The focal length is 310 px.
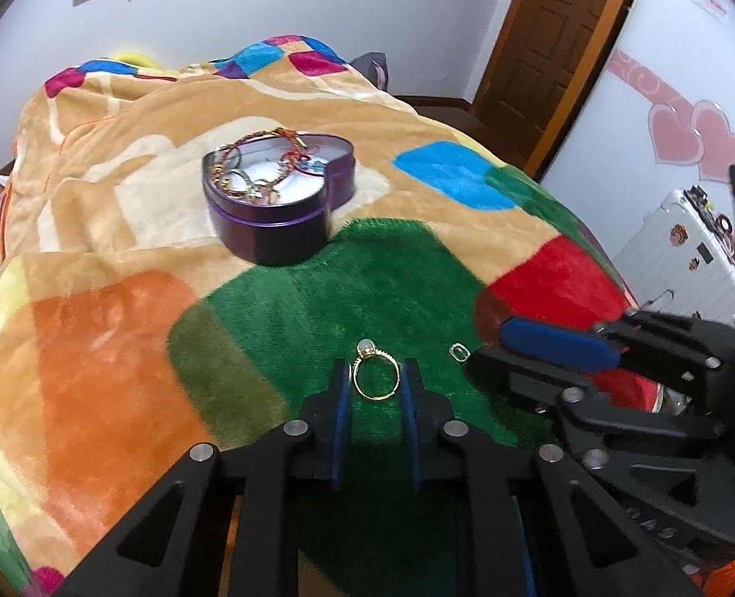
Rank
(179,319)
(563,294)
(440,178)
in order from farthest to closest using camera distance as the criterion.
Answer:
(440,178) > (563,294) > (179,319)

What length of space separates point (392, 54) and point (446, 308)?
1.808 m

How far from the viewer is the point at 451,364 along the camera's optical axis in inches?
5.25

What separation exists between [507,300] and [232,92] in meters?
0.315

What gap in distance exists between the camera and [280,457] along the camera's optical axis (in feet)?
0.223

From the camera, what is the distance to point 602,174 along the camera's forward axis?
78.7 cm

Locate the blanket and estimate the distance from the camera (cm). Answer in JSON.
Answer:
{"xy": [123, 329], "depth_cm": 11.5}

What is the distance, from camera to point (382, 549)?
81 millimetres

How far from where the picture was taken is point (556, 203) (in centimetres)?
26.5

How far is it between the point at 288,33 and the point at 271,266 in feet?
4.871

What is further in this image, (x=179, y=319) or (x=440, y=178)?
(x=440, y=178)

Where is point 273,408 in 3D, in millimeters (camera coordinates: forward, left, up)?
(113, 37, -43)

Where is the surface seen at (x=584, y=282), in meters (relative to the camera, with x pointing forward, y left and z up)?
(0.176, -0.149, 0.010)

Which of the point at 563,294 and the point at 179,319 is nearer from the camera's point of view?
the point at 179,319

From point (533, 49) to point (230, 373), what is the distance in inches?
82.22

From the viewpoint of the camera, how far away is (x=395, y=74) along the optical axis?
1.472 metres

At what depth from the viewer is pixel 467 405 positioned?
4.83 inches

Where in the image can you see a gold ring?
[374,377]

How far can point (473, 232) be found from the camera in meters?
0.174
